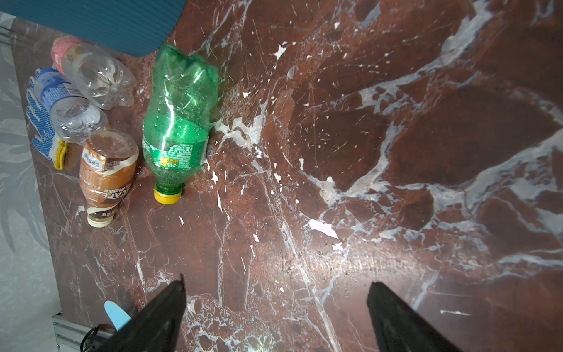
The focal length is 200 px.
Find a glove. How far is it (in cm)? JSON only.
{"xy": [47, 142], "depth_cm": 43.0}
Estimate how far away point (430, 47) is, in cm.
13.7
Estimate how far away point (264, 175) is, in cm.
20.4
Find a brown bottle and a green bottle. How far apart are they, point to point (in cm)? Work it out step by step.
Brown bottle: at (110, 152), depth ~ 24.6 cm
Green bottle: at (176, 125), depth ~ 18.1 cm
Gap across the image ~ 11.6 cm
Depth gap = 24.6 - 18.1 = 6.5 cm
Straight-line distance = sqrt(gap across the image**2 + depth gap**2) = sqrt(11.6**2 + 6.5**2) = 13.3 cm
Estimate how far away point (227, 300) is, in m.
0.241
